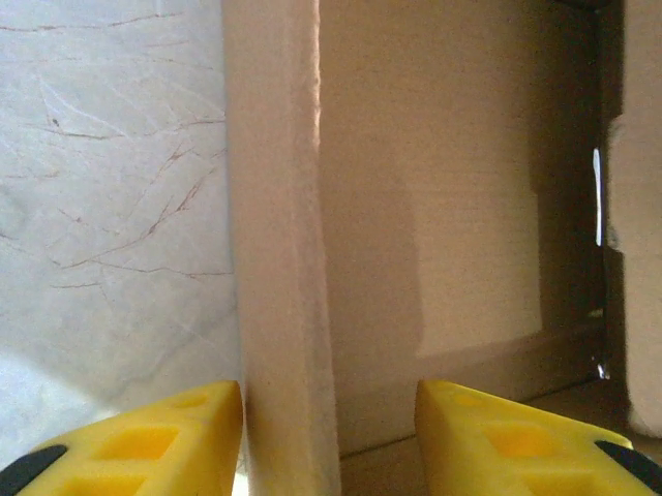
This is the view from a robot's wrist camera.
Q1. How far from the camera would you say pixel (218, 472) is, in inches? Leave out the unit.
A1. 3.0

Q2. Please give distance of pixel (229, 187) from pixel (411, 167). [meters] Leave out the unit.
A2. 0.053

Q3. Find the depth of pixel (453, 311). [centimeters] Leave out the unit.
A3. 12.7

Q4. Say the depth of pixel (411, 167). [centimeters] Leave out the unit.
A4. 11.9

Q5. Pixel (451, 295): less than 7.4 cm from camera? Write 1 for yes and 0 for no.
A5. 0

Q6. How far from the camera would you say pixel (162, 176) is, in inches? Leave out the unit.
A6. 3.8

